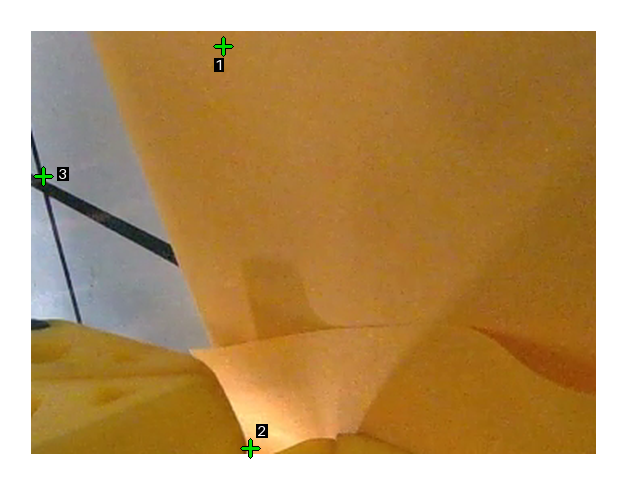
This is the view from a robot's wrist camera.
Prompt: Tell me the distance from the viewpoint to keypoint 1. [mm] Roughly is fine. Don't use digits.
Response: Eighty-three millimetres

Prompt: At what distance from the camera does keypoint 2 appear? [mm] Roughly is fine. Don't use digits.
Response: One hundred sixteen millimetres

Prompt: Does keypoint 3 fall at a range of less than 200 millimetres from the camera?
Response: Yes

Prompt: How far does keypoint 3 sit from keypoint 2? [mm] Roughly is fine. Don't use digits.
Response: Ninety millimetres

